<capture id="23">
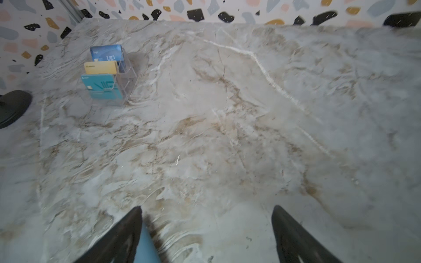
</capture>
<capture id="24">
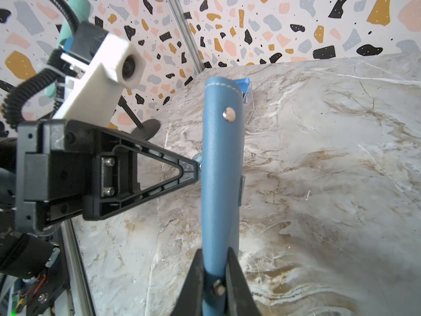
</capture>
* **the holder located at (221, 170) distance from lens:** 7.7 cm.
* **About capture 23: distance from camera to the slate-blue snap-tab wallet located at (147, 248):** 20.0 cm.
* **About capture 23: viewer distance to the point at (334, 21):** 36.0 cm.
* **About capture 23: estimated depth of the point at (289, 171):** 23.0 cm.
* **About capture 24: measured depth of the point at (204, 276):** 7.7 cm.
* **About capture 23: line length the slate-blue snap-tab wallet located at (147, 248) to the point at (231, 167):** 16.0 cm.
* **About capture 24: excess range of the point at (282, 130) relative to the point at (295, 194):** 9.6 cm.
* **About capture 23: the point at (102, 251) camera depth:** 6.1 cm.
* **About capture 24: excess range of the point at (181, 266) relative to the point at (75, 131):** 14.4 cm.
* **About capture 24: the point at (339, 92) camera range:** 36.6 cm.
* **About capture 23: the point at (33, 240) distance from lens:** 24.6 cm.
